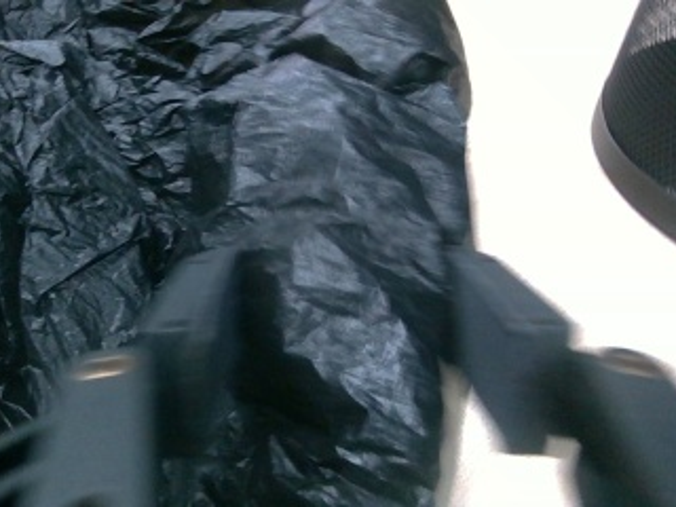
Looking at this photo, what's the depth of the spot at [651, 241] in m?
Depth: 0.208 m.
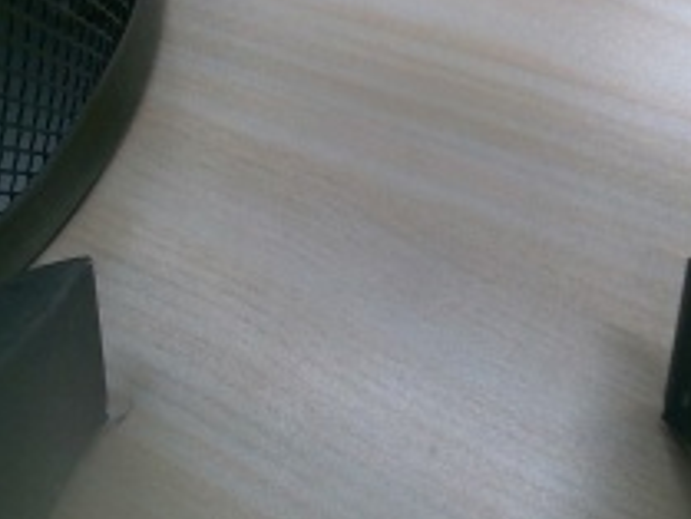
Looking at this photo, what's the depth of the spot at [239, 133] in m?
Depth: 0.127 m.
